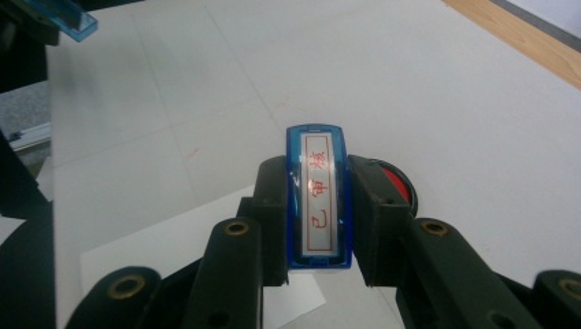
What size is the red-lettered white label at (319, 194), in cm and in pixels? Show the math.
True size ≈ 3.8 cm
Edge pixels: (318, 133), (320, 254)
Apparent size = √((320 - 318)² + (254 - 133)²) = 121 px
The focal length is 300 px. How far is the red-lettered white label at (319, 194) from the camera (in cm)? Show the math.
Depth = focal length × true size / apparent size = 300 × 3.8 / 121 = 9.4 cm
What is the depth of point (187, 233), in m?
0.22
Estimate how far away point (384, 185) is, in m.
0.08
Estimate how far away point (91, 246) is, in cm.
22.0
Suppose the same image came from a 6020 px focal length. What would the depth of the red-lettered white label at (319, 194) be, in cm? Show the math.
Depth = focal length × true size / apparent size = 6020 × 3.8 / 121 = 189.1 cm
